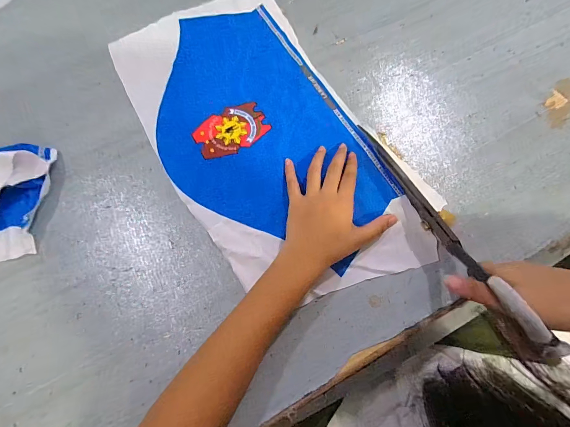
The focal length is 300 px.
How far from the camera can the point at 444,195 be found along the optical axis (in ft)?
1.192

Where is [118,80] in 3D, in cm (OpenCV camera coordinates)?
(-23.7, -19.2, 44.0)

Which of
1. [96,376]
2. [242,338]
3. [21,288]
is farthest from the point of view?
[21,288]

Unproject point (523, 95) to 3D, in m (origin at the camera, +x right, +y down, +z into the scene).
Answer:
(0.332, -0.165, 0.397)

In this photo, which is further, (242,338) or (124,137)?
(124,137)

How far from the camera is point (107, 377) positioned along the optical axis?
32.7 cm

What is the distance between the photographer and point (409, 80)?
16.21 inches

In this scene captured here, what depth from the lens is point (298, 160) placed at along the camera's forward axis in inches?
15.07

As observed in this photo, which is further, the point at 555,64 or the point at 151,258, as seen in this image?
the point at 555,64

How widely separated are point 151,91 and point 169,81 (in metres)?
0.028

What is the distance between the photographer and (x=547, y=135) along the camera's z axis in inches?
14.98

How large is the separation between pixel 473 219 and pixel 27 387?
20.39 inches

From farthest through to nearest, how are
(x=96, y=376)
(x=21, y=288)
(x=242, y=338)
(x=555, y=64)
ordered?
(x=555, y=64)
(x=21, y=288)
(x=96, y=376)
(x=242, y=338)

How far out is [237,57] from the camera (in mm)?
444

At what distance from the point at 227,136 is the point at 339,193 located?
17.1 centimetres

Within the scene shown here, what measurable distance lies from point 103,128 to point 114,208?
11.9 cm

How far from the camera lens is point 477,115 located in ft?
1.286

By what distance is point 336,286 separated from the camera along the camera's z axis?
0.336 meters

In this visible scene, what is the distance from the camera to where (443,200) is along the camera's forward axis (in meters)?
0.360

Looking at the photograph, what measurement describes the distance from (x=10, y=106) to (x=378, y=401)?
643mm

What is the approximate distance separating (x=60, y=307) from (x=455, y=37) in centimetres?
63.5

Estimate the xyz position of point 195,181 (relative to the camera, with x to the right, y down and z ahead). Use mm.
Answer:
(-111, -41, 386)

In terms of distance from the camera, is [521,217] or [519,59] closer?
[521,217]
